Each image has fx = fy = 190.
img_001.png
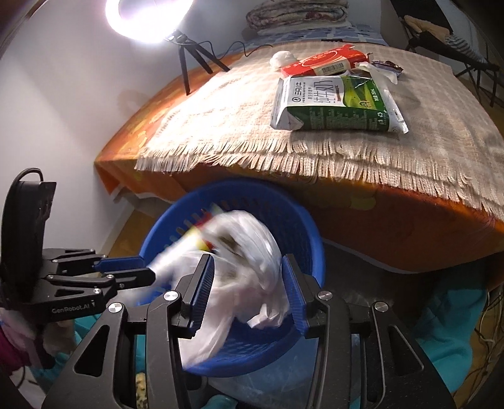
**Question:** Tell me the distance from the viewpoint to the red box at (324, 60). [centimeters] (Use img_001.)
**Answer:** 21.4 cm

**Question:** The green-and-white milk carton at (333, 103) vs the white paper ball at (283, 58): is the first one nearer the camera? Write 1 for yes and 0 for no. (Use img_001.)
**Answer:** 1

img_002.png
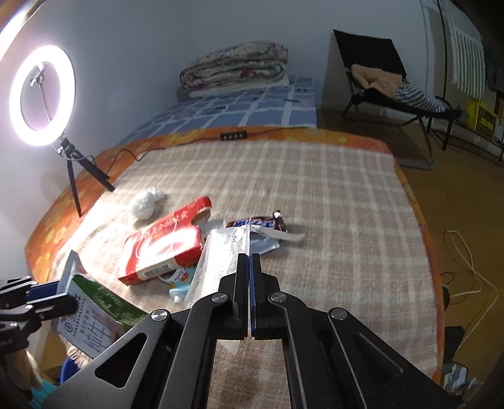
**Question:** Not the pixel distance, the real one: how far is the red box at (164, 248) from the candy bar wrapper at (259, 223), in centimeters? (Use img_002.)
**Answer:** 11.8 cm

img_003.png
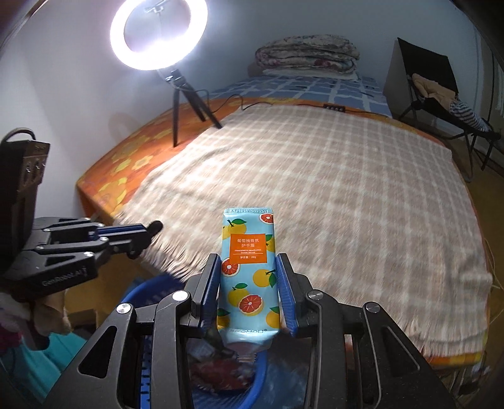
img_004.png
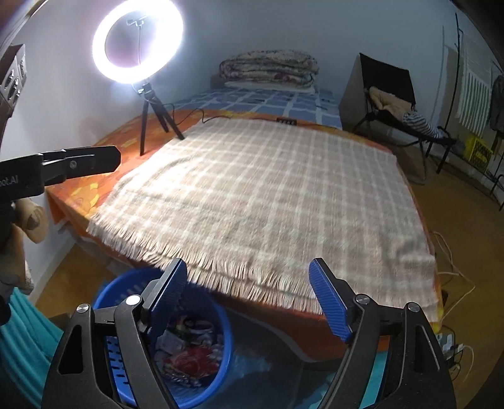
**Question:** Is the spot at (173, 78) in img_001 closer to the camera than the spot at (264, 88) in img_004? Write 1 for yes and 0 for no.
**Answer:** 1

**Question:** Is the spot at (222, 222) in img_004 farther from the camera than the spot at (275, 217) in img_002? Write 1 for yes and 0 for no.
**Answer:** 1

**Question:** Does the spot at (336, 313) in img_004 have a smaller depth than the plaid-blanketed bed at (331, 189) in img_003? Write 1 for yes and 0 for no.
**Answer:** 1

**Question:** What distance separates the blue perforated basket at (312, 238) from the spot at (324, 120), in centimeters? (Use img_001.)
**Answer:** 11.8 cm

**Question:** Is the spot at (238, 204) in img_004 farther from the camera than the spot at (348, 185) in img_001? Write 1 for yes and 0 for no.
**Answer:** 1

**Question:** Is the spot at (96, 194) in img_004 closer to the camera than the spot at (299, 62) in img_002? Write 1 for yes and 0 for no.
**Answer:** 1

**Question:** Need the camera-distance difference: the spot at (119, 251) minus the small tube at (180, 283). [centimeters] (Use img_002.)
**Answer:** 5.7 cm

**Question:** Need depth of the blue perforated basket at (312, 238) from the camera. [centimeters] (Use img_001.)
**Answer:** 17.8 cm

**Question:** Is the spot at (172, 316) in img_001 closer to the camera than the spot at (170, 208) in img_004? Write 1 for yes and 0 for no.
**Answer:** 1

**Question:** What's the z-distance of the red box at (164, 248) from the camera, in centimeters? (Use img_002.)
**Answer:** 20.6 cm

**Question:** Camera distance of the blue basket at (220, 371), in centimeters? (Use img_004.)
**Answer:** 18.0 cm

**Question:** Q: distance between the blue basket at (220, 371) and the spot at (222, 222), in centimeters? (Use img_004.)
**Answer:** 21.9 cm

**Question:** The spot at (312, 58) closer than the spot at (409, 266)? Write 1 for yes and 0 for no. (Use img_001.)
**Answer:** 0

